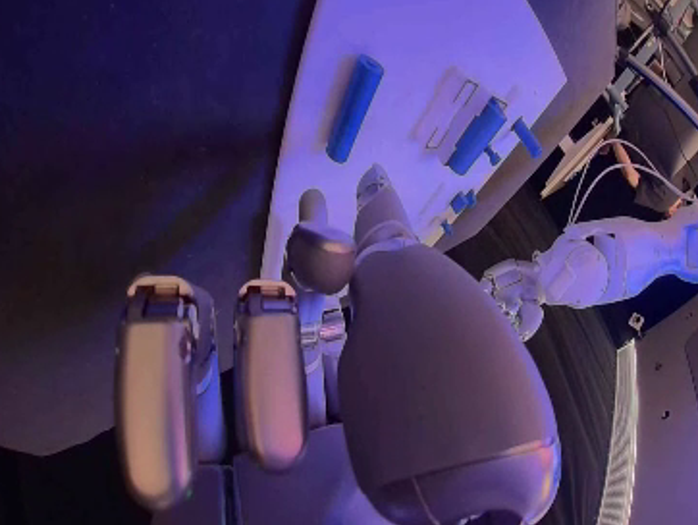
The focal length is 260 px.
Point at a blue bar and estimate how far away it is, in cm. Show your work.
Pixel: (367, 76)
Edge pixels: (333, 159), (372, 60)
Span in the image = √((372 − 333)² + (159 − 60)²) = 106 px
True span ≈ 4.8 cm
Depth = focal length × true span ÷ span in the image = 260 × 4.8 ÷ 106 = 11.8 cm
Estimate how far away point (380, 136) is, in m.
0.172
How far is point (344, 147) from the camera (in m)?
0.136
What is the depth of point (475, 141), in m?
0.197
